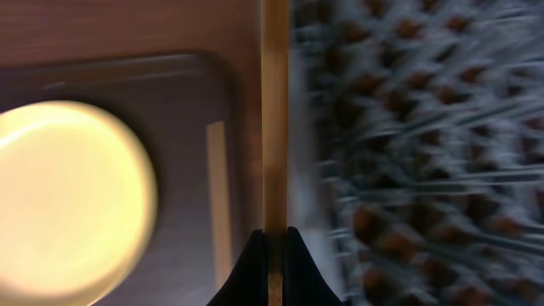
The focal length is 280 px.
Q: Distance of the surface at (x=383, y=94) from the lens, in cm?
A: 26.9 cm or so.
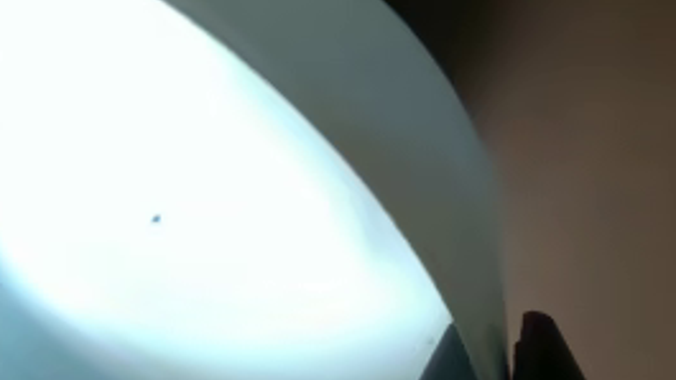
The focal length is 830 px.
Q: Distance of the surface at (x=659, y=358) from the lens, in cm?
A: 18.8 cm or so.
